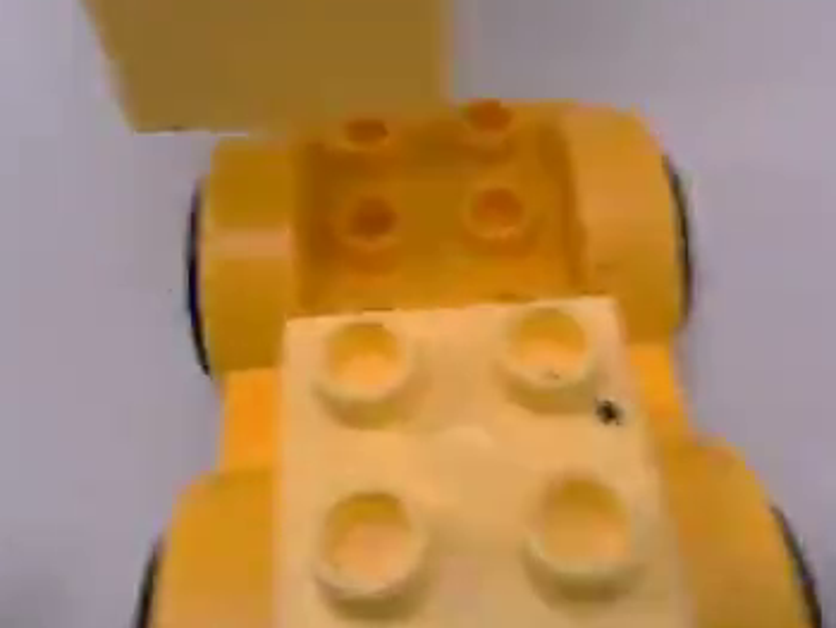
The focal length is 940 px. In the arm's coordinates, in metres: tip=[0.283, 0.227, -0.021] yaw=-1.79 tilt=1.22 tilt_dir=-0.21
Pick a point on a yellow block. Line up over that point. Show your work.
Yellow block: at (478, 574)
Going straight down, the gripper lands at: (411, 528)
Error right in the picture ≈ 0.006 m
Error up in the picture ≈ -0.014 m
Picture right, in the arm's axes = (cos(yaw), sin(yaw)) = (cos(-1.79), sin(-1.79)) = (-0.217, -0.976)
Picture up, in the arm's axes = (-sin(yaw), cos(yaw)) = (0.976, -0.217)
Move = error right * picture right + error up * picture up = 0.006 * (-0.217, -0.976) + (-0.014) * (0.976, -0.217) = (-0.015, -0.003) m
Goal = tip + move = (0.283, 0.227) + (-0.015, -0.003) = (0.268, 0.224) m
Length of the move = sqrt((-0.015)^2 + (-0.003)^2) = 0.015 m
Lined up before moving (within 0.02 m)? 0.015 < 0.02, so yes
